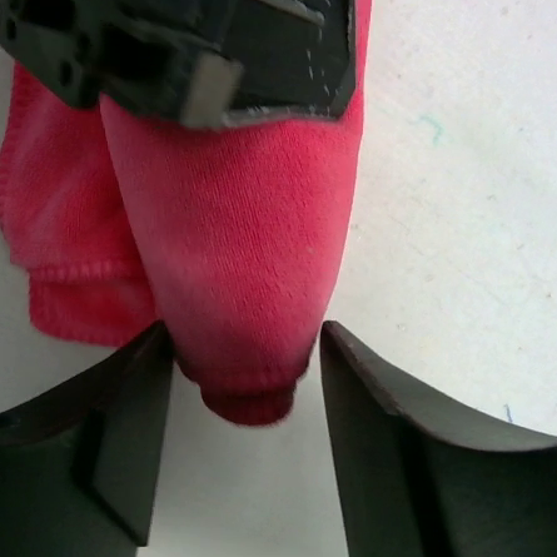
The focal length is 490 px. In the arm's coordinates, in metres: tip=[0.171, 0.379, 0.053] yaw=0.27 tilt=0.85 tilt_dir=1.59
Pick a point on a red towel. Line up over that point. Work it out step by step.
Red towel: pixel (228, 219)
Going straight down, the gripper lands at: (245, 333)
Error right in the picture ~ -0.013 m
Error up in the picture ~ 0.033 m
Picture right, in the arm's axes = (cos(yaw), sin(yaw)) = (cos(0.27), sin(0.27)) = (0.964, 0.267)
Picture up, in the arm's axes = (-sin(yaw), cos(yaw)) = (-0.267, 0.964)
Move = error right * picture right + error up * picture up = -0.013 * (0.964, 0.267) + 0.033 * (-0.267, 0.964) = (-0.021, 0.028) m
New position = tip + move = (0.171, 0.379) + (-0.021, 0.028) = (0.150, 0.407) m
Length of the move = sqrt((-0.021)**2 + 0.028**2) = 0.035 m
Lined up before the move (within 0.02 m)? 0.035 >= 0.02, so no
